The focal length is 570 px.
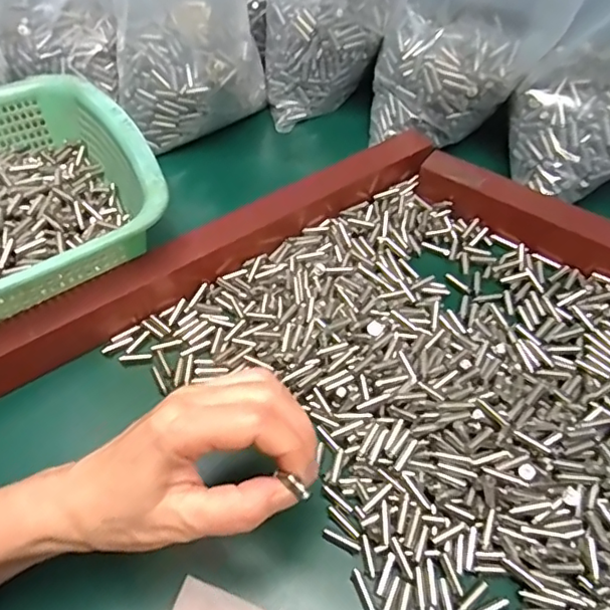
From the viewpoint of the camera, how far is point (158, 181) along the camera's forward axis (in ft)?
1.236

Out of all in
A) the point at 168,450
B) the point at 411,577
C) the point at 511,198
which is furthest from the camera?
the point at 511,198

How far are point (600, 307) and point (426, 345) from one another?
0.126m

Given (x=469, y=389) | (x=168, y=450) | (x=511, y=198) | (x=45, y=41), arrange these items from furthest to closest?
(x=45, y=41) > (x=511, y=198) > (x=469, y=389) > (x=168, y=450)

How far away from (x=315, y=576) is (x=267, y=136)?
1.244 feet

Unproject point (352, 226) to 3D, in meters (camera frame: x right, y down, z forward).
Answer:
(0.036, -0.062, 0.446)

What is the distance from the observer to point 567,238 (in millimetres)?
424

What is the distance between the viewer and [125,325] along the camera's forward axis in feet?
1.287

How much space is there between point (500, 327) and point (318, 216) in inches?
6.26

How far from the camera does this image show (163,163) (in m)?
0.512

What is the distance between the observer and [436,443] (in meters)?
0.333

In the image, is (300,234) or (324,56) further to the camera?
(324,56)

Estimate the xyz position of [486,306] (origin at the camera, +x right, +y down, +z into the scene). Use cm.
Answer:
(12.7, 0.0, 40.6)

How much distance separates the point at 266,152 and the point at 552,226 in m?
0.262

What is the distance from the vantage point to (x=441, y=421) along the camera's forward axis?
33.6 cm

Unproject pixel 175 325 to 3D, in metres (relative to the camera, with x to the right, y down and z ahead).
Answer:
(-0.091, 0.013, 0.396)

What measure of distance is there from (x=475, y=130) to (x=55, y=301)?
372 mm

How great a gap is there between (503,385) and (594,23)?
10.32 inches

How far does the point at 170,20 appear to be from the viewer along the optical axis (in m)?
0.488

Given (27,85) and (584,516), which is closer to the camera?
(584,516)

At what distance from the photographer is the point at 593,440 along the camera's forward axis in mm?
341

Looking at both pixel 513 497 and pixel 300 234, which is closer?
pixel 513 497

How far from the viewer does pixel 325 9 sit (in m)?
0.481
